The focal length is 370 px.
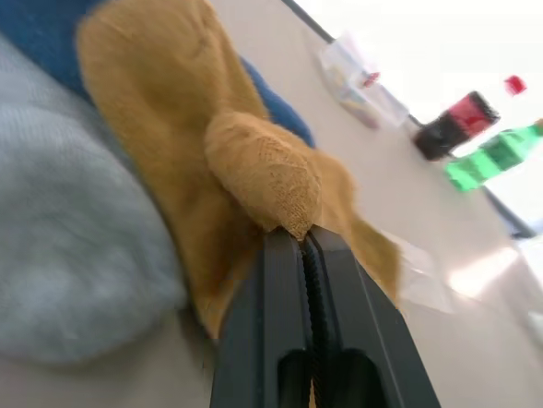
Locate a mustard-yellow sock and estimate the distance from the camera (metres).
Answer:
[264,183], 0.097 metres

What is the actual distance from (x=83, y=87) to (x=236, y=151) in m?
0.055

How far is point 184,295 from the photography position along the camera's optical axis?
0.378ft

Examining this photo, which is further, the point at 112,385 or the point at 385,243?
the point at 385,243

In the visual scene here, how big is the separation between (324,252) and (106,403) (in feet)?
0.231

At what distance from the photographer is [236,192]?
0.108 metres

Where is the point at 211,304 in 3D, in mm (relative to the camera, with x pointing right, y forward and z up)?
(-19, 117, -33)

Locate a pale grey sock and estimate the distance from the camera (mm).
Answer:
[50, 251], 89 mm

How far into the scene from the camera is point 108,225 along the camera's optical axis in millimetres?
101

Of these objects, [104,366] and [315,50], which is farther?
[315,50]

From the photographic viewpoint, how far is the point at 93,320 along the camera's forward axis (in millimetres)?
91

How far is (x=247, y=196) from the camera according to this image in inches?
4.03

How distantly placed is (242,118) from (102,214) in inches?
2.18

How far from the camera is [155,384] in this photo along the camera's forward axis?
0.103 meters

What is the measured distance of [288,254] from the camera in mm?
79

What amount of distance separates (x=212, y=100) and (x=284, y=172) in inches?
1.96

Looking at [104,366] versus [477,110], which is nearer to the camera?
[104,366]

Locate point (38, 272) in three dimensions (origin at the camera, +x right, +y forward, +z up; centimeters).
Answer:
(-5.7, 8.6, -1.7)

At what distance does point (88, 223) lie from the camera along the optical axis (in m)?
0.097
